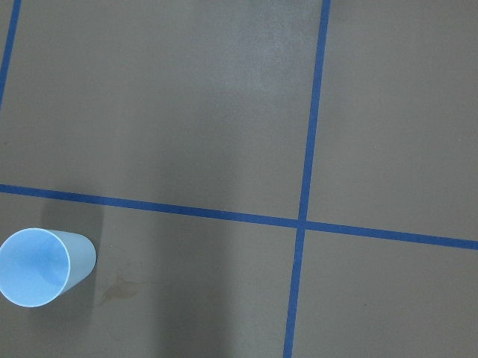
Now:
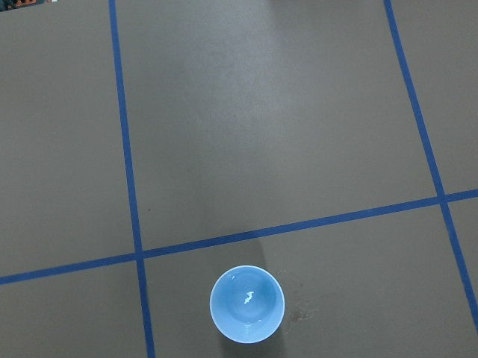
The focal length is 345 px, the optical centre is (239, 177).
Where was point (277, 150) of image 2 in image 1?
[153, 121]
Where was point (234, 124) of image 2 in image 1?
[119, 80]
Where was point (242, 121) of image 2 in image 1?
[128, 80]
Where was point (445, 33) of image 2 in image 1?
[377, 49]
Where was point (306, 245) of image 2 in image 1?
[147, 227]
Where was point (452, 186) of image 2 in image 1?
[315, 215]
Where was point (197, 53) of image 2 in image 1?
out of view
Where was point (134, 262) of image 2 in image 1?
out of view
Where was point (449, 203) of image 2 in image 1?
[306, 231]
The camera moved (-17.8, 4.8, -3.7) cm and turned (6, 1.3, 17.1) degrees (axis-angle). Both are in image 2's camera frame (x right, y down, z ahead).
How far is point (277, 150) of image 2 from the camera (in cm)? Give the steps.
In image 1: (153, 121)
Lens distortion: small
Without the rotation = (153, 121) rotated by (-6, -1.3, -17.1) degrees = (138, 186)
Parallax in x = 138 - 277 = -139 px
Pixels from centre = 138 - 239 = -101 px
Depth = (focal length * move right - pixels from centre * move ahead) / parallax = (345 * (-17.8) - (-101) * (-3.7)) / (-139) = (-6141 - 373.7) / (-139) = -6514.7 / (-139) = 46.9 cm
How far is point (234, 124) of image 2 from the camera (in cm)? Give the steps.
In image 1: (119, 80)
Lens distortion: small
Without the rotation = (119, 80) rotated by (-6, -1.3, -17.1) degrees = (95, 157)
Parallax in x = 95 - 234 = -139 px
Pixels from centre = 95 - 239 = -144 px
Depth = (focal length * move right - pixels from centre * move ahead) / parallax = (345 * (-17.8) - (-144) * (-3.7)) / (-139) = (-6141 - 532.8) / (-139) = -6673.8 / (-139) = 48.0 cm
